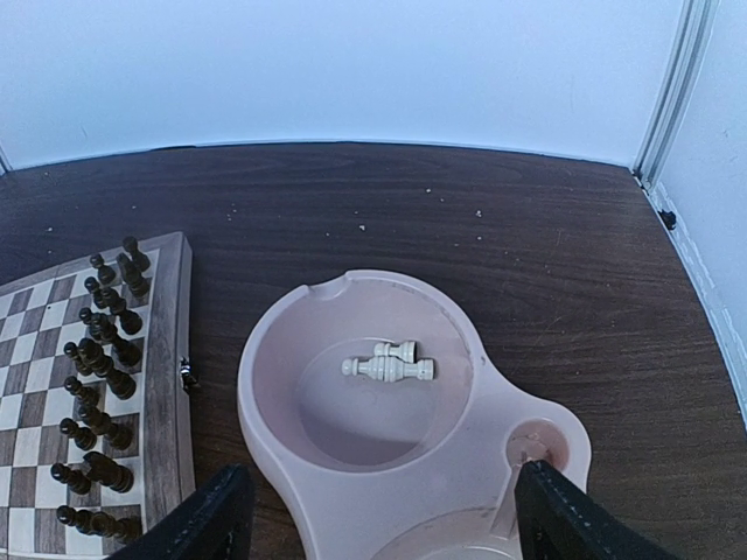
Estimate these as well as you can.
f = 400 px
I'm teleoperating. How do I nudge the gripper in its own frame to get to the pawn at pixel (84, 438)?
Left 188 mm, down 81 mm and forward 68 mm
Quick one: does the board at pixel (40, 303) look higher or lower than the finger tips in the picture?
Higher
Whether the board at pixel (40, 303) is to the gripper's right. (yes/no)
No
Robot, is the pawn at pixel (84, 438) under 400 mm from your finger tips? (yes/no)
Yes
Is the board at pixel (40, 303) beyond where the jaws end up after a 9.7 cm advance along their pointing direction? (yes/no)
Yes
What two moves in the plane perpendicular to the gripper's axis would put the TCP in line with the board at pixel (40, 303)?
Left 315 mm and down 45 mm
